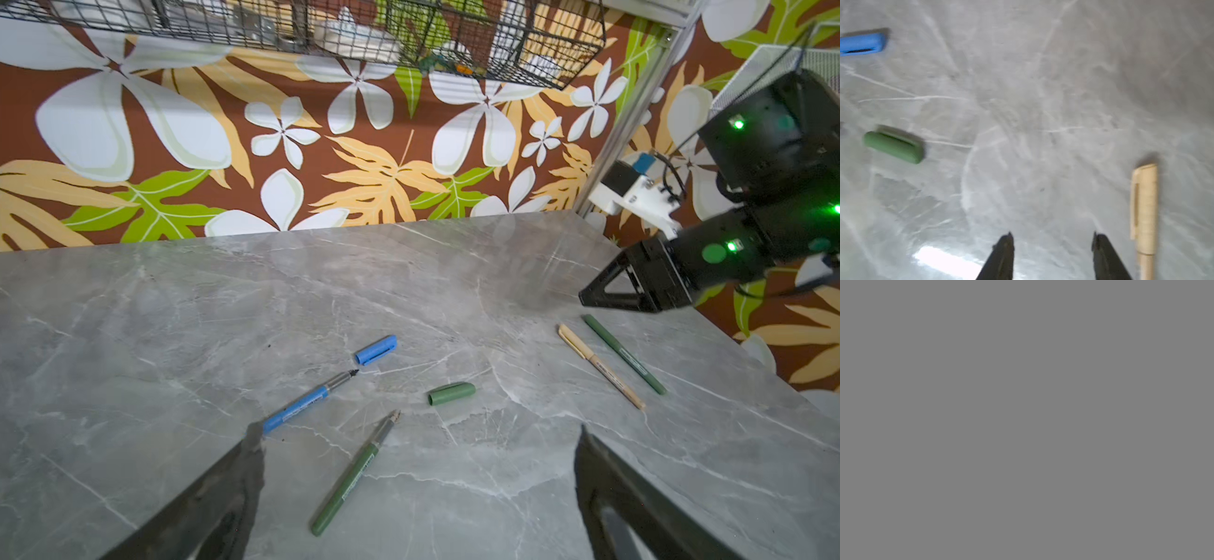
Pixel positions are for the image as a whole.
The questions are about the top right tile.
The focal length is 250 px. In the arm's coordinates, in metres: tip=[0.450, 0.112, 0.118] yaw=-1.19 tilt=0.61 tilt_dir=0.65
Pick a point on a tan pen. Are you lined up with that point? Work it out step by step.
Tan pen: at (1145, 221)
Going straight down, the gripper lands at: (1076, 192)
Gap right in the picture ≈ 0.050 m
Gap up in the picture ≈ -0.015 m
Picture right, in the arm's axes = (cos(yaw), sin(yaw)) = (cos(-1.19), sin(-1.19)) = (0.372, -0.928)
Picture up, in the arm's axes = (-sin(yaw), cos(yaw)) = (0.928, 0.372)
Move = gap right × picture right + gap up × picture up = 0.050 × (0.372, -0.928) + (-0.015) × (0.928, 0.372) = (0.005, -0.052) m
Goal = tip + move = (0.450, 0.112) + (0.005, -0.052) = (0.455, 0.060) m
Length of the move = √(0.005² + (-0.052)²) = 0.052 m
Lined up (within 0.02 m)? 0.052 ≥ 0.02, so no
